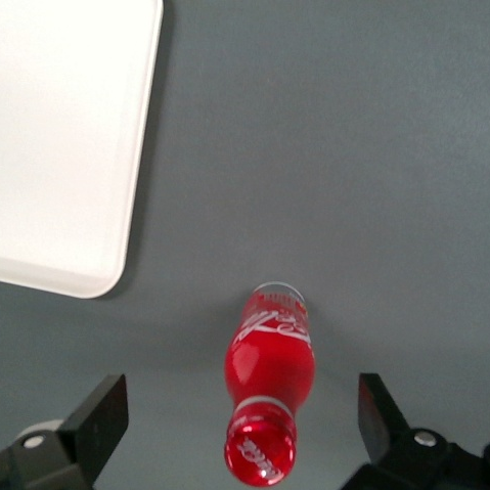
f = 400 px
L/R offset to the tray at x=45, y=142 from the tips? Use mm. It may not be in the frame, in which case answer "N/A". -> Should be 170 mm left.
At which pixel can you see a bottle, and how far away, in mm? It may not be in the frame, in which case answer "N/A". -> x=271, y=393, 179 mm
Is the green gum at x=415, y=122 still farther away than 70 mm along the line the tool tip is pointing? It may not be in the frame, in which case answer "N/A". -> N/A
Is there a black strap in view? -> Nope
